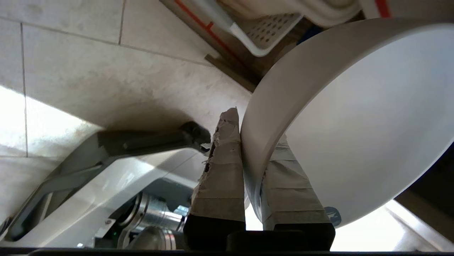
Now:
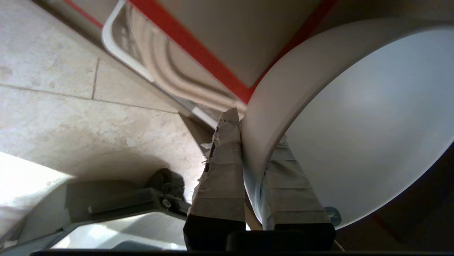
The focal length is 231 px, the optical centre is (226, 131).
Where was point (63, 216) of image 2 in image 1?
[99, 153]
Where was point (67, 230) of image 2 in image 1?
[105, 163]
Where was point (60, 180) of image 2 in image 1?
[90, 131]
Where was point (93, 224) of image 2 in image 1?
[130, 157]
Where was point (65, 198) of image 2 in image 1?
[98, 141]
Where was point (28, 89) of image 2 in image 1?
[58, 31]
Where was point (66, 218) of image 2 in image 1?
[103, 154]
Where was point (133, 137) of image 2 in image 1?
[158, 88]
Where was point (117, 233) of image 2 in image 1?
[153, 168]
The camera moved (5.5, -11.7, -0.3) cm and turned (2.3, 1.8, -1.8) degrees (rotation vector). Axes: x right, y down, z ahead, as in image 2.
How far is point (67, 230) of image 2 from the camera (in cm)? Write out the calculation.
In image 1: (105, 163)
Lens distortion: small
Without the rotation = (105, 163) rotated by (-2.3, -1.8, 1.8) degrees = (94, 169)
Disparity in y = 169 - 230 = -61 px
Pixels from centre = 169 - 131 = 38 px
Depth = (focal length * move down - pixels from centre * move ahead) / disparity = (231 * (-11.7) - 38 * (-0.3)) / (-61) = (-2702.7 - (-11.4)) / (-61) = -2691.3 / (-61) = 44.1 cm
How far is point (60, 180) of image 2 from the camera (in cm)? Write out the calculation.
In image 1: (90, 131)
Lens distortion: small
Without the rotation = (90, 131) rotated by (-2.3, -1.8, 1.8) degrees = (80, 136)
Disparity in y = 136 - 180 = -44 px
Pixels from centre = 136 - 131 = 5 px
Depth = (focal length * move down - pixels from centre * move ahead) / disparity = (231 * (-11.7) - 5 * (-0.3)) / (-44) = (-2702.7 - (-1.5)) / (-44) = -2701.2 / (-44) = 61.4 cm
